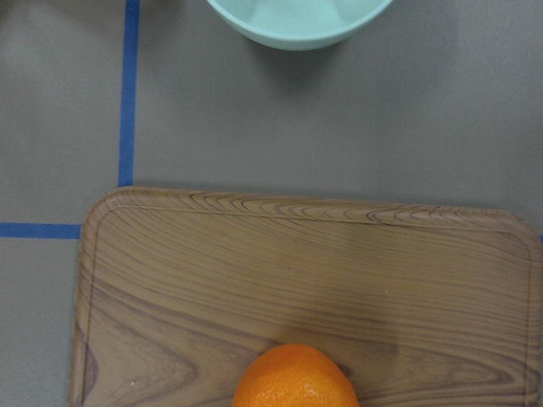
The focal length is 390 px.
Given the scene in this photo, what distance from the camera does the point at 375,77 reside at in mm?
268

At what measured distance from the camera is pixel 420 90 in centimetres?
26.6

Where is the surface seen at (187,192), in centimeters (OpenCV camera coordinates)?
(-5.5, -0.9, 25.9)

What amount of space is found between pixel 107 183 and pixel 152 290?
7.9 centimetres

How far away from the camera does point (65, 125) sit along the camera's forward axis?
0.270m

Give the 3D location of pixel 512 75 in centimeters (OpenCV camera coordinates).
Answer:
(16.2, -8.8, 26.5)

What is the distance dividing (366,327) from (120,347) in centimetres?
15.8

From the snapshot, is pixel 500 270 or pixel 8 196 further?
pixel 8 196

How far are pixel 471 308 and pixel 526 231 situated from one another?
0.061 meters

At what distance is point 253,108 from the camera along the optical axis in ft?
0.880

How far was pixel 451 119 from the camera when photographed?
0.265 metres

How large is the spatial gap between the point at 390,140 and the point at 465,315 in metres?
0.120

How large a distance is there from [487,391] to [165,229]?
0.223 m

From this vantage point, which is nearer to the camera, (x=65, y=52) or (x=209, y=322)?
(x=209, y=322)

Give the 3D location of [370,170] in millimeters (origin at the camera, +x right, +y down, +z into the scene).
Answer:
(66, -23, 264)

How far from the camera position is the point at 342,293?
25.0 centimetres

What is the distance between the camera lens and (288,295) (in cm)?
25.1

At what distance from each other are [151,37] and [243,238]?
153mm

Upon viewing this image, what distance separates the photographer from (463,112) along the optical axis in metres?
0.265

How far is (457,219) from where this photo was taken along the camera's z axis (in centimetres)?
24.9
